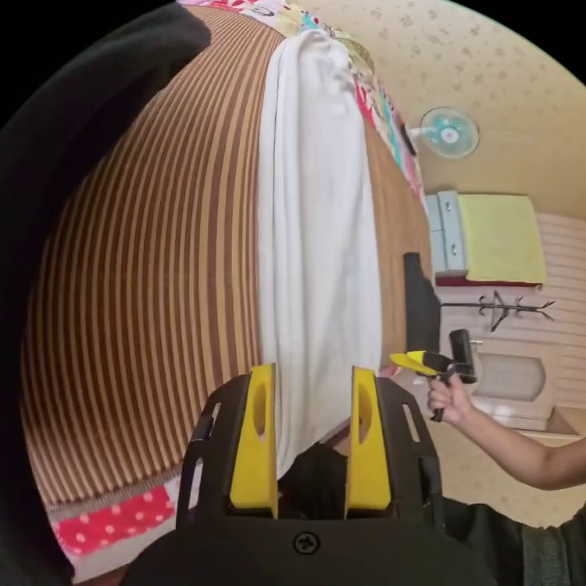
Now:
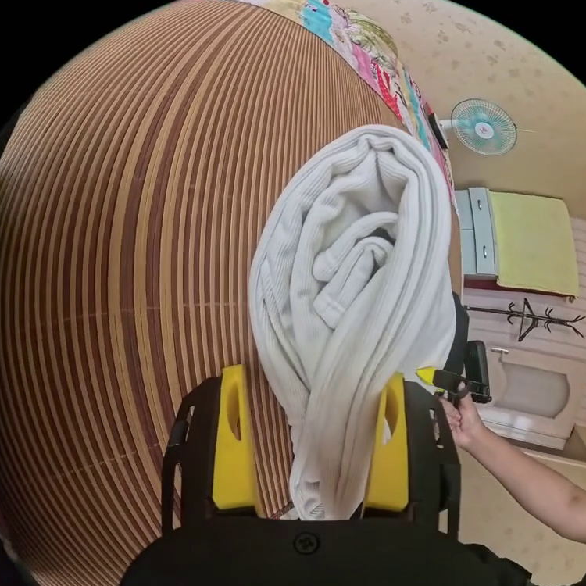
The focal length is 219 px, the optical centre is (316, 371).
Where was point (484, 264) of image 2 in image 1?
[454, 261]
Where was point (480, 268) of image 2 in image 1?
[450, 265]
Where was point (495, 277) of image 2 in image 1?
[465, 272]
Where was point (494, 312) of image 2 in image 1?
[466, 305]
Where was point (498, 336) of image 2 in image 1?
[471, 328]
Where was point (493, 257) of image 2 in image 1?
[462, 254]
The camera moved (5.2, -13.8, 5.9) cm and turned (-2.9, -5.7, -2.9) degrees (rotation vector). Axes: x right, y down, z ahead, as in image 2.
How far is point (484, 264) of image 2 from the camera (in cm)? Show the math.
In image 1: (454, 261)
Lens distortion: too large to triangulate
Estimated depth ≈ 173.1 cm
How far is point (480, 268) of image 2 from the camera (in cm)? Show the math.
In image 1: (450, 265)
Lens distortion: too large to triangulate
Estimated depth ≈ 178.0 cm
